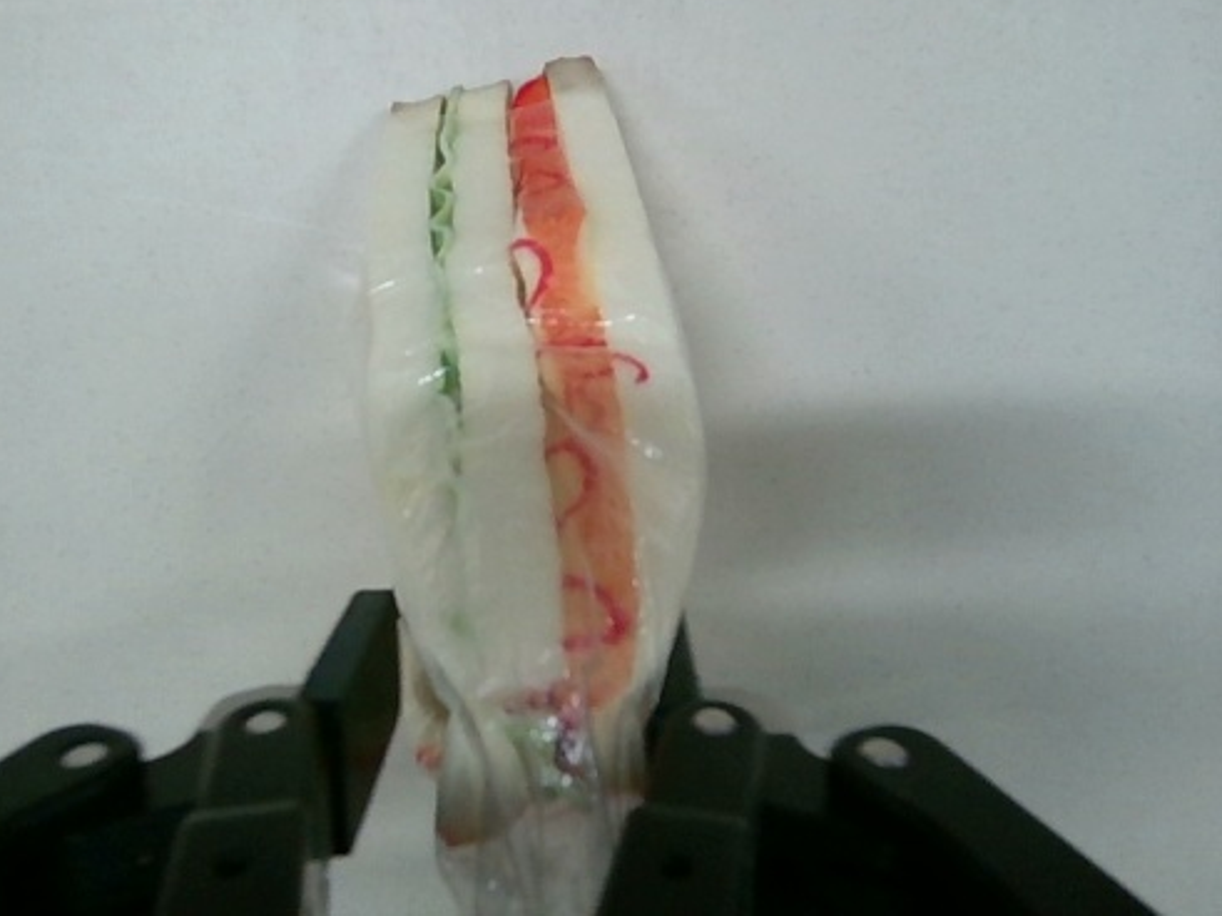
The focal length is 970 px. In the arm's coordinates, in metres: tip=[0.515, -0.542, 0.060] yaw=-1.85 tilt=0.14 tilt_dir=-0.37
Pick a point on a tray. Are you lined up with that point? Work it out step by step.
Tray: at (1001, 145)
Going straight down, the gripper lands at: (520, 640)
Gap right in the image ≈ 0.106 m
Gap up in the image ≈ 0.092 m
Image right, in the arm's axes = (cos(yaw), sin(yaw)) = (cos(-1.85), sin(-1.85)) = (-0.276, -0.961)
Image up, in the arm's axes = (-sin(yaw), cos(yaw)) = (0.961, -0.276)
Move = gap right × image right + gap up × image up = 0.106 × (-0.276, -0.961) + 0.092 × (0.961, -0.276) = (0.059, -0.127) m
Goal = tip + move = (0.515, -0.542) + (0.059, -0.127) = (0.574, -0.669) m
Distance to move = √(0.059² + (-0.127)²) = 0.140 m
Lined up (within 0.02 m)? 0.140 ≥ 0.02, so no
